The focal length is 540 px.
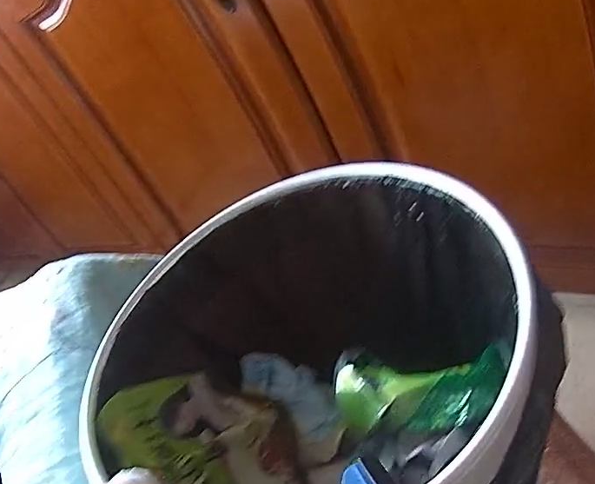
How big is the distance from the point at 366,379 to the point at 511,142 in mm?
449

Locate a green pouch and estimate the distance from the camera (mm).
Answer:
(190, 443), 214 mm

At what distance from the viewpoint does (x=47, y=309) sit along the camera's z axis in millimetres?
339

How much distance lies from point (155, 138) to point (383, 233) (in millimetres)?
604

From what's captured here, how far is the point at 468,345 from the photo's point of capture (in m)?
0.26

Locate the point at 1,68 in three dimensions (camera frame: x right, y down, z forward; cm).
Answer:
(-48.6, -31.9, 79.2)

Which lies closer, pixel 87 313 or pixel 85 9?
pixel 87 313

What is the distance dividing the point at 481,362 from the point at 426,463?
0.05m

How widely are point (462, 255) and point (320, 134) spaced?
0.47 m

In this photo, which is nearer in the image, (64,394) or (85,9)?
(64,394)

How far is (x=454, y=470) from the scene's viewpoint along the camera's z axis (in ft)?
0.46

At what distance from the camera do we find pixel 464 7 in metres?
0.50

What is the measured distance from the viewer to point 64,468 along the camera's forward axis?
0.723 ft

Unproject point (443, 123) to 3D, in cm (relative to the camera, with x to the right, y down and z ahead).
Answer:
(17.6, -14.0, 61.1)

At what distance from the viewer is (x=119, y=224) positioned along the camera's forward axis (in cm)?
101.8

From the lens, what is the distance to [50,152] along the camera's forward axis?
0.93 metres

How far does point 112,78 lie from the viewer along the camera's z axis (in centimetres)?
73.6

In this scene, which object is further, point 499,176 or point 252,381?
point 499,176
